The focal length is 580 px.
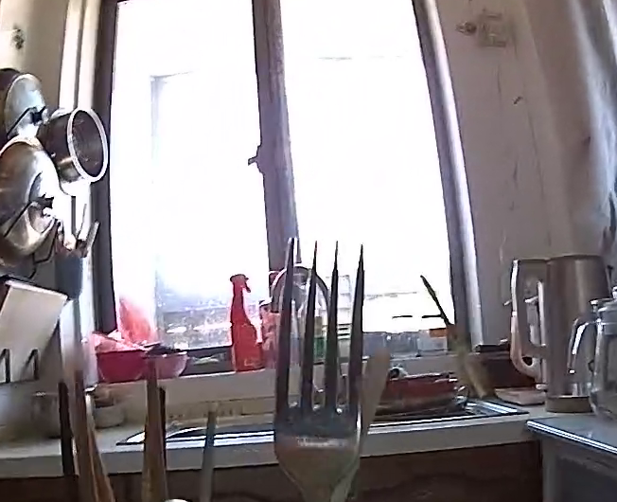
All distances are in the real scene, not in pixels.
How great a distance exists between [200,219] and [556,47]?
1336mm

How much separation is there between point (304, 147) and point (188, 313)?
0.69 meters

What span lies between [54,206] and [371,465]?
1030 mm

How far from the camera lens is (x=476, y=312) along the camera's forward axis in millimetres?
1825

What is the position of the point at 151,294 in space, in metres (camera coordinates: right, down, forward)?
(-0.510, 0.128, 1.850)

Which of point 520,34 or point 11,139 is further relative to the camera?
point 520,34

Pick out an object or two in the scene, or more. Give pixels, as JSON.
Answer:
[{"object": "window", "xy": [277, 159]}]

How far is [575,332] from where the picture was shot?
3.272ft

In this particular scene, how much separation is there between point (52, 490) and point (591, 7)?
184.6 cm

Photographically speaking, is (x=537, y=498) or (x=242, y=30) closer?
(x=537, y=498)

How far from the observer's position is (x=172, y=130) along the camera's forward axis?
198.4cm

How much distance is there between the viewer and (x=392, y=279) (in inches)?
76.79

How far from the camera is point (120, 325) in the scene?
1.73 m

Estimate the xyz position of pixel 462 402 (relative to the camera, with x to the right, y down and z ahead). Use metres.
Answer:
(0.347, 0.330, 1.236)

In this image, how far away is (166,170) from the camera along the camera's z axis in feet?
6.42

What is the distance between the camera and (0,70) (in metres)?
1.33

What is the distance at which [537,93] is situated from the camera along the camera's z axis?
6.416 feet

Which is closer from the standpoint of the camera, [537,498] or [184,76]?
[537,498]
